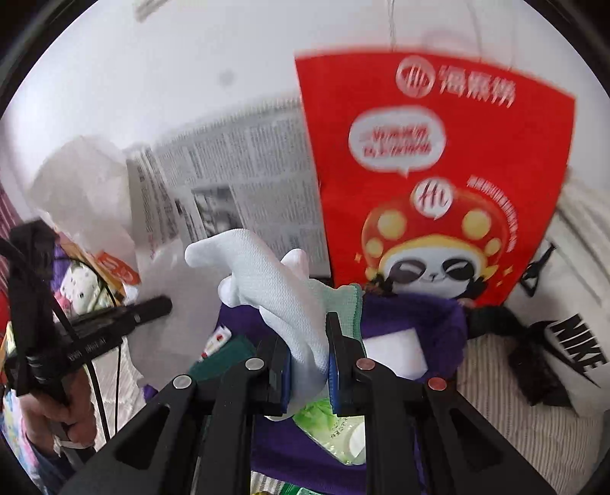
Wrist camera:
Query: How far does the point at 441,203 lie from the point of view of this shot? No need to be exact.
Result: 169mm
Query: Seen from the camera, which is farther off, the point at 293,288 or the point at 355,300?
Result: the point at 355,300
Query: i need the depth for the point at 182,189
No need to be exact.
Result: 242mm
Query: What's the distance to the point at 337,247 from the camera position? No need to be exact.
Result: 243mm
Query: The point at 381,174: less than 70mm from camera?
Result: no
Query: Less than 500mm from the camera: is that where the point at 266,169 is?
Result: yes
